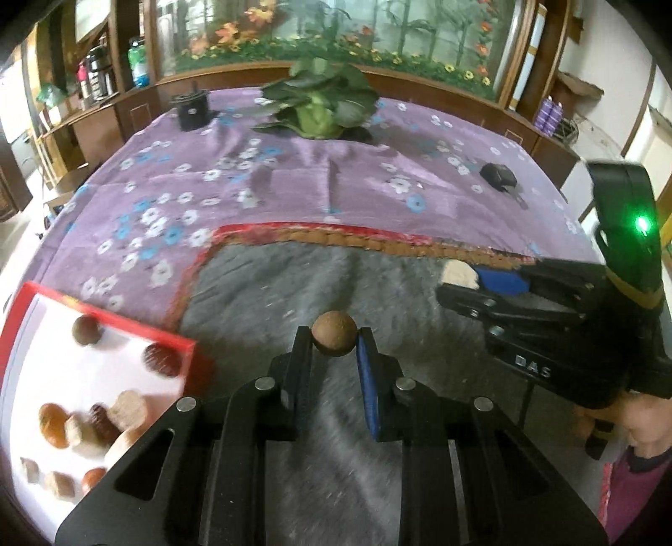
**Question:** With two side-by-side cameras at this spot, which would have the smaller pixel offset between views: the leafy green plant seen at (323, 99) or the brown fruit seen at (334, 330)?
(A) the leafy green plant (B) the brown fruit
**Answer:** (A) the leafy green plant

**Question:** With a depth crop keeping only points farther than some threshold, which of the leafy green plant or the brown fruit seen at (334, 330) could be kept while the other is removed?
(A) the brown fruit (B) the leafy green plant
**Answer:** (B) the leafy green plant

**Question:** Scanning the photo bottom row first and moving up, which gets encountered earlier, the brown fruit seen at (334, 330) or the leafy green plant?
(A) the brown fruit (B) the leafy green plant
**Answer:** (A) the brown fruit

